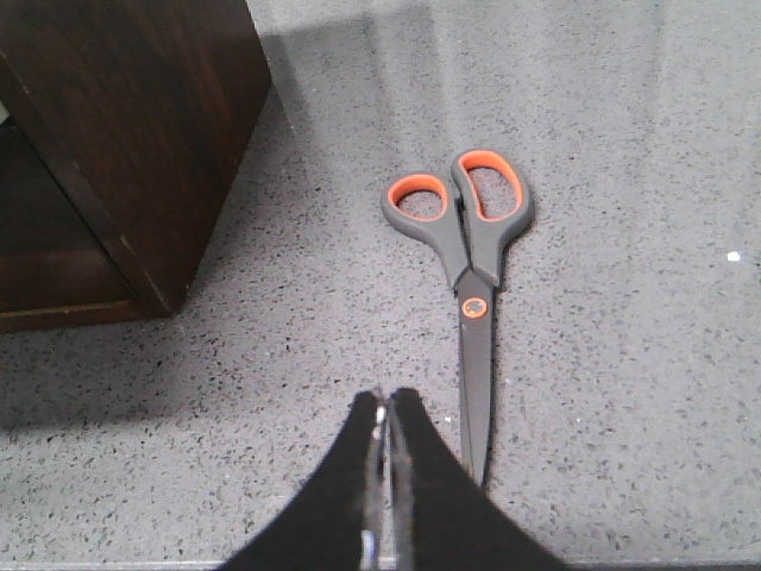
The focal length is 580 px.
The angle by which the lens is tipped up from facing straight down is 45 degrees.
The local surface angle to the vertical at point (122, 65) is 0 degrees.
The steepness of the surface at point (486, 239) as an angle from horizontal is 3 degrees.
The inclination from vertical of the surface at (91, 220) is 1 degree.
